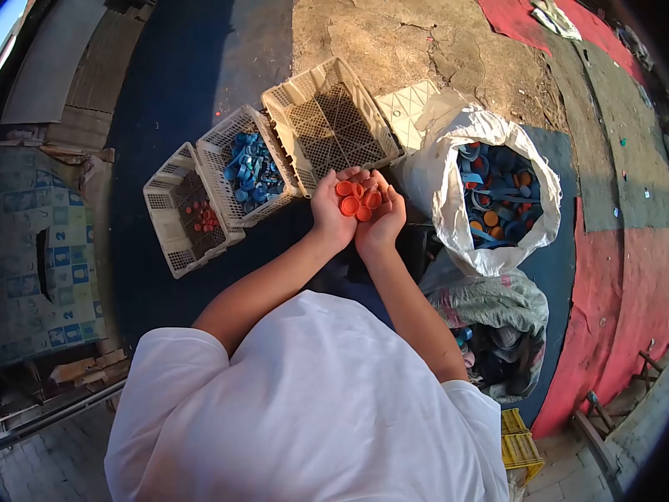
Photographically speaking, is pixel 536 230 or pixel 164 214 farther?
pixel 164 214

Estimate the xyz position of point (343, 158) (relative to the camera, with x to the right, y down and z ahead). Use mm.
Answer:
(41, -360, 961)

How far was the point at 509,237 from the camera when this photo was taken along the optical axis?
0.52 metres

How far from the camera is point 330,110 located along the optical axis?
3.112ft

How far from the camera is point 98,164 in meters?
1.53

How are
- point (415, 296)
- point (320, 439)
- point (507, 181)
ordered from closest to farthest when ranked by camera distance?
point (320, 439) → point (415, 296) → point (507, 181)

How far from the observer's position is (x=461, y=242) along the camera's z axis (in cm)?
52.0

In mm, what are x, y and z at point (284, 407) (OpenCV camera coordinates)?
(-36, 121, 169)

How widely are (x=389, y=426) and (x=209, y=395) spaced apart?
15.9cm

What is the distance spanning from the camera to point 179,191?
105.7 centimetres

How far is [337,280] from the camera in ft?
1.79

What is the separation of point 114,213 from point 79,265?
67.0cm

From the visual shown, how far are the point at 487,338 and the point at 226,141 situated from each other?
1234 millimetres

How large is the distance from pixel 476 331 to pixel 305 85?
3.571ft

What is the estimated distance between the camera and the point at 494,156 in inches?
20.07

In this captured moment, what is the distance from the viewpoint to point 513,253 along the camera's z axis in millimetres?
473

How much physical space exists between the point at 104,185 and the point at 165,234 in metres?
1.79

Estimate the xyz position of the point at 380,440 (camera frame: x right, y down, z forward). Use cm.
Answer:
(4.3, 15.9, 17.0)

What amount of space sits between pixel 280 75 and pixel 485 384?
78.44 inches

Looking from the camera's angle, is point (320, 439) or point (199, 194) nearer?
point (320, 439)

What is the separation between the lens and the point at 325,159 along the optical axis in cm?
97.1

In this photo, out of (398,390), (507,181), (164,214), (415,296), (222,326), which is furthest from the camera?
(164,214)

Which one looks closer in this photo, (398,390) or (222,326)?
(398,390)
